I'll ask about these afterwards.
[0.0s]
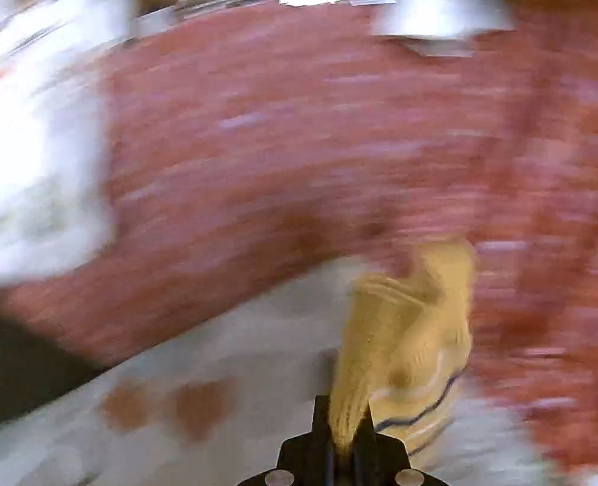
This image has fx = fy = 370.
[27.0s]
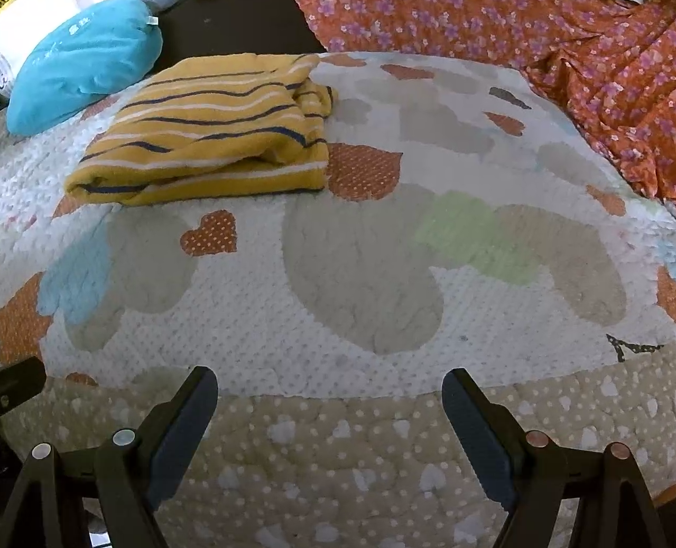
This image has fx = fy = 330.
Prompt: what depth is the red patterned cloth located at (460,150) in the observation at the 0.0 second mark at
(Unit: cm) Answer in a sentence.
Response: The z-distance from the camera to the red patterned cloth located at (460,150) in the observation at the 0.0 second mark is 40.8 centimeters.

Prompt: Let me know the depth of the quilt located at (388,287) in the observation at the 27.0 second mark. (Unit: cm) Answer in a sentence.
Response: Seen from the camera, the quilt located at (388,287) in the observation at the 27.0 second mark lies at a depth of 18.2 centimeters.

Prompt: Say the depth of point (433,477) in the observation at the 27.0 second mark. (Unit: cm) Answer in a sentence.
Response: The camera sees point (433,477) in the observation at the 27.0 second mark at a depth of 12.2 centimeters.

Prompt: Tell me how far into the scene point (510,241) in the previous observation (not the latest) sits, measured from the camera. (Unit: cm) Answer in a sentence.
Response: The range from the camera to point (510,241) in the previous observation (not the latest) is 33.0 centimeters.

